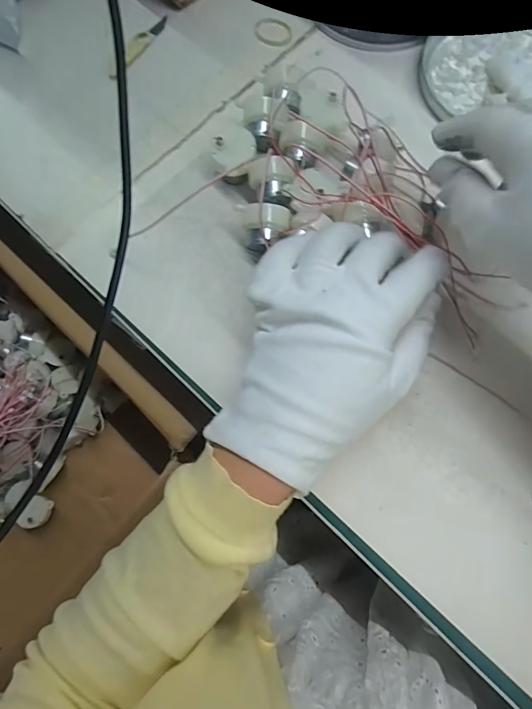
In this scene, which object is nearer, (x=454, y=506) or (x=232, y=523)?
(x=232, y=523)

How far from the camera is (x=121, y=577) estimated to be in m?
0.234

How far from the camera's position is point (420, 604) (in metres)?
0.236

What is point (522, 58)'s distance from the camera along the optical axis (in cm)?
33.6

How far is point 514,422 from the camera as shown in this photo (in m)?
0.263

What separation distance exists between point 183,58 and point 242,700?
1.423ft

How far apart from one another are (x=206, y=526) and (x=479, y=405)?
182 mm

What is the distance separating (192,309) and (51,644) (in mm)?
217

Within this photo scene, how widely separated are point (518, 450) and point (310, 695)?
0.609 ft

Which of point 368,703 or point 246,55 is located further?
point 246,55

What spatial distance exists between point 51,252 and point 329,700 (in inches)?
12.94

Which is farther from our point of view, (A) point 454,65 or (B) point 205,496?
(A) point 454,65

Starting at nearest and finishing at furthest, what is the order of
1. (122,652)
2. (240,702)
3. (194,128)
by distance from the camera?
1. (240,702)
2. (122,652)
3. (194,128)

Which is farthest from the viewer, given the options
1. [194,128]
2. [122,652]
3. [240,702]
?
[194,128]

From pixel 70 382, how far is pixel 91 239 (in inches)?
8.74

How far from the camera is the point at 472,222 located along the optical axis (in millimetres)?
212

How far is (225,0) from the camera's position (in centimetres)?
35.3

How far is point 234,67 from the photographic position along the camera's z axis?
339mm

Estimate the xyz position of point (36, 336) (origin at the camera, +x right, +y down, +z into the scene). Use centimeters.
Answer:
(-25.6, -2.0, 46.9)

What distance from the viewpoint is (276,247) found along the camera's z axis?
0.798 feet

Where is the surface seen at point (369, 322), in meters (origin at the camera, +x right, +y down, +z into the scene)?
(0.053, -0.016, 0.214)

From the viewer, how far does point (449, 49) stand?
1.107 ft

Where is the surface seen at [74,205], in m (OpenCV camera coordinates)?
(-0.142, -0.111, 0.312)
